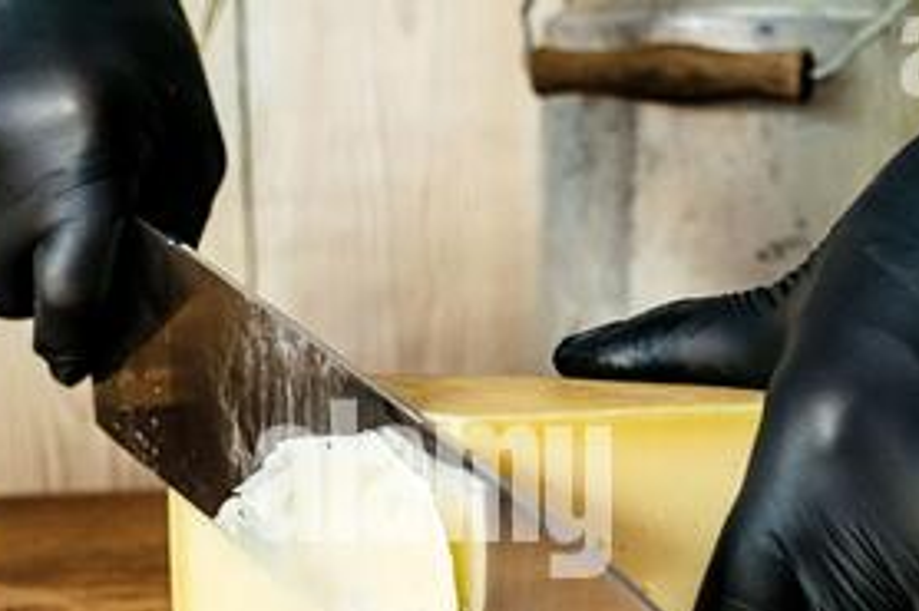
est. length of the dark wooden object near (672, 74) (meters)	0.098
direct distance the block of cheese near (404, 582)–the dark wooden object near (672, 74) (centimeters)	34.0
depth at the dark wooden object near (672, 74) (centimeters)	111.3
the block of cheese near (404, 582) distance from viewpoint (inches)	32.9
